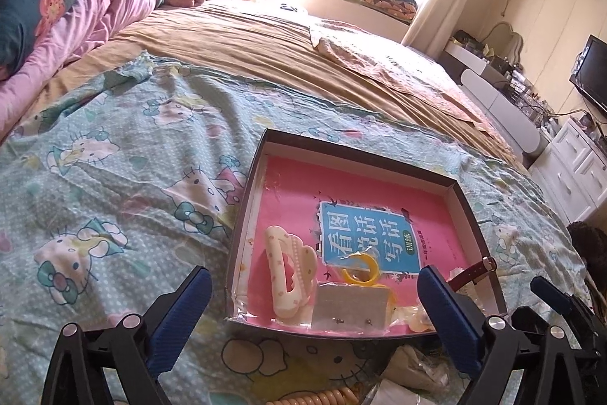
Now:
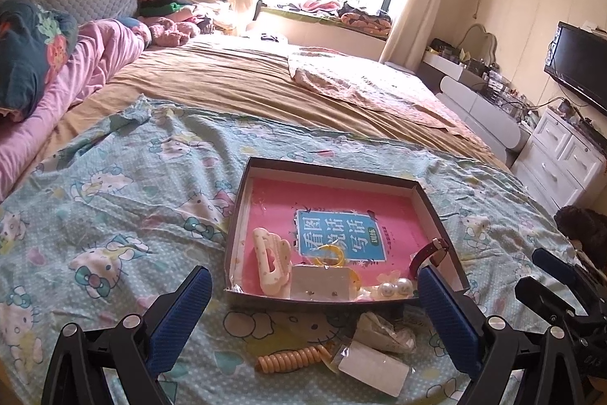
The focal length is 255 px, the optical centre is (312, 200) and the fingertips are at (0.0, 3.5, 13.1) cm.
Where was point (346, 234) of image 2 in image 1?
[378, 237]
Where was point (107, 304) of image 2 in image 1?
[74, 314]
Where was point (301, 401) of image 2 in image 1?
out of view
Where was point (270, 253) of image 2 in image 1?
[287, 262]
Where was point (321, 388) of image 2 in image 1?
out of view
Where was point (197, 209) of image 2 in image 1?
[193, 191]
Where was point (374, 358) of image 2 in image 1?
[406, 400]
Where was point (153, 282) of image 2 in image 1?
[130, 291]
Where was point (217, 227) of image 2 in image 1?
[218, 219]
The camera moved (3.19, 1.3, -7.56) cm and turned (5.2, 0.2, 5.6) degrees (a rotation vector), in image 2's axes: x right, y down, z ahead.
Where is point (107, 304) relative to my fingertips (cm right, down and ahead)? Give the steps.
In image 1: (74, 314)
Lens distortion: too large to triangulate
Depth by eye ~ 18.6 cm
Right of the camera ~ -21.8 cm
Down from the camera ~ 11.0 cm
From the fingertips = (right, down, depth) - fingertips = (-21.8, 11.0, 18.6) - (0.0, 3.5, 13.1) = (-21.8, 7.5, 5.5) cm
Between the fingers? no
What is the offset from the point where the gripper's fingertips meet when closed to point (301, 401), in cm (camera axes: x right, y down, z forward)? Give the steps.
In image 1: out of view, so can't triangulate
Depth by eye ~ 17.7 cm
Right of the camera ~ -1.0 cm
Down from the camera ~ 18.2 cm
From the fingertips = (right, down, depth) - fingertips = (-1.0, 18.2, 17.7) - (0.0, 3.5, 13.1) = (-1.0, 14.7, 4.6) cm
Between the fingers? no
